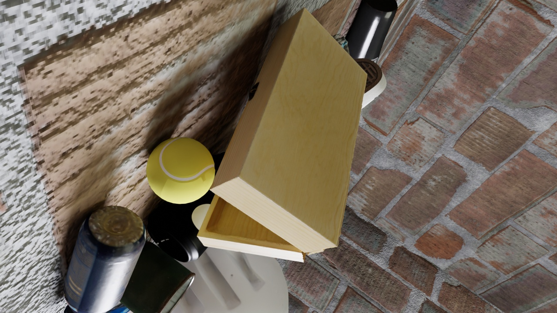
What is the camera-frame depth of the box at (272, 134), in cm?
46.0
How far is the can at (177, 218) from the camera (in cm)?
52.8
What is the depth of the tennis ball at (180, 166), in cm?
39.0
